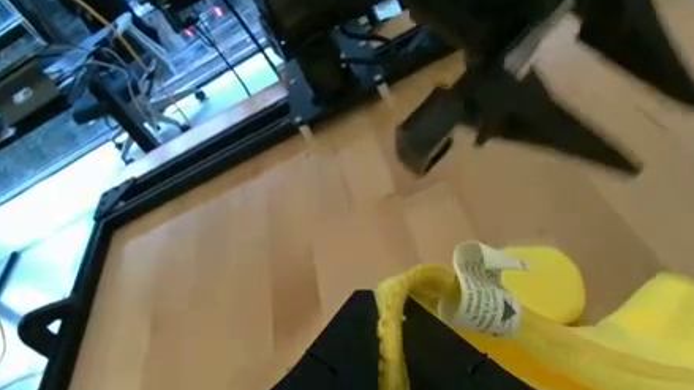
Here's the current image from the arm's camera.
The depth of the spot at pixel (11,330) exceeds that of the spot at pixel (10,82) by 29.1 inches.
As far as I can tell, the spot at pixel (340,152) is 23.4 inches from the camera.
The spot at pixel (294,166) lies at roughly 24.3 inches from the camera.
In camera coordinates, the spot at pixel (234,172) has a depth of 26.5 inches.
Seen from the camera, the spot at pixel (380,322) lies at a depth of 3.3 inches.
As far as I can tell, the spot at pixel (174,360) is 18.5 inches from the camera.
The spot at pixel (10,82) lies at a distance from the spot at pixel (11,330) of about 54.4 inches.
